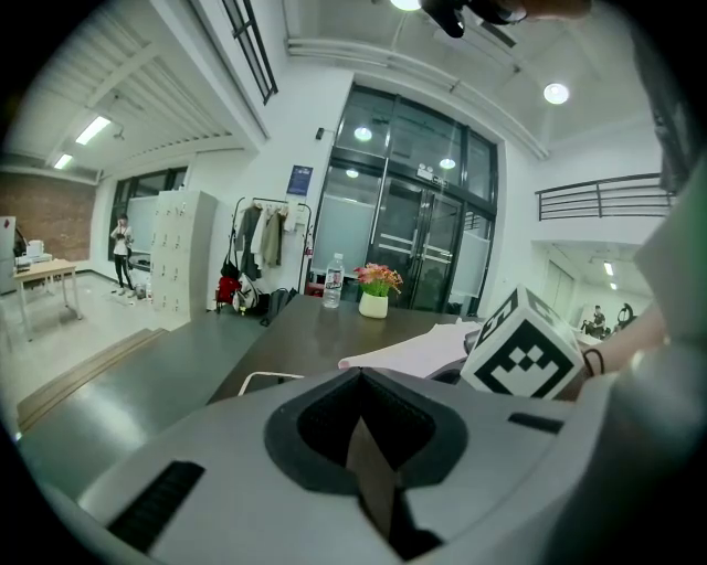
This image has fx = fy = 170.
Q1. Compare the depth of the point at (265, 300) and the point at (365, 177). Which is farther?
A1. the point at (365, 177)

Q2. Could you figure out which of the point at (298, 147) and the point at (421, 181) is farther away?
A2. the point at (421, 181)

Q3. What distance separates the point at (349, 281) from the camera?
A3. about 2.80 metres

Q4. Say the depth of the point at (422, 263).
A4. about 2.81 metres

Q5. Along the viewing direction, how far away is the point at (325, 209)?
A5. about 2.54 metres

